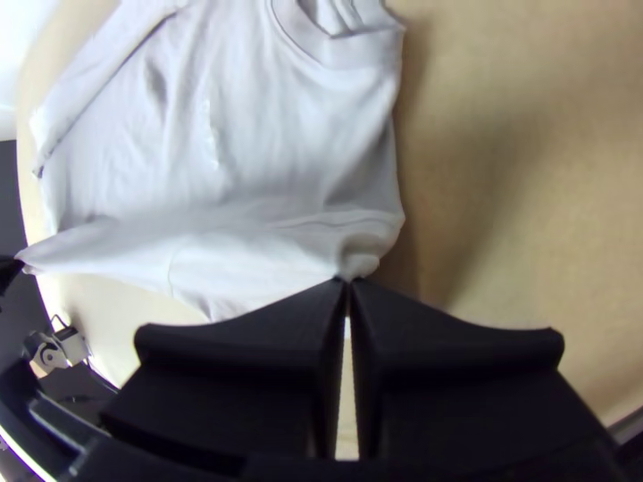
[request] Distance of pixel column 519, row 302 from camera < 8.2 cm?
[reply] no
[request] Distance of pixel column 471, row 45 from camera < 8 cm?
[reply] no
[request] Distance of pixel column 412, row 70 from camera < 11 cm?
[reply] no
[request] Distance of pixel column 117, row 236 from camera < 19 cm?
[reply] no
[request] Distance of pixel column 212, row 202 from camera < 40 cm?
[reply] yes
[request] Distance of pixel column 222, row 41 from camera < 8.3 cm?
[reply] no
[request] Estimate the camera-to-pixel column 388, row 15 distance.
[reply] 14.9 cm
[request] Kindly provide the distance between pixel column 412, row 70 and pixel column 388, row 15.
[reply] 4.1 cm
